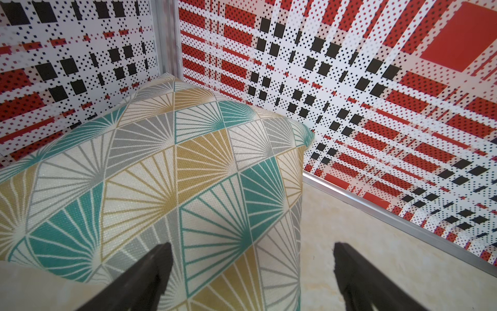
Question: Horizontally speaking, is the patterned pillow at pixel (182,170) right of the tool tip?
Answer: No

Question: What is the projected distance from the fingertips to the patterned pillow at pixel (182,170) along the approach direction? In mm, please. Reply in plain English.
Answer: Roughly 103 millimetres.

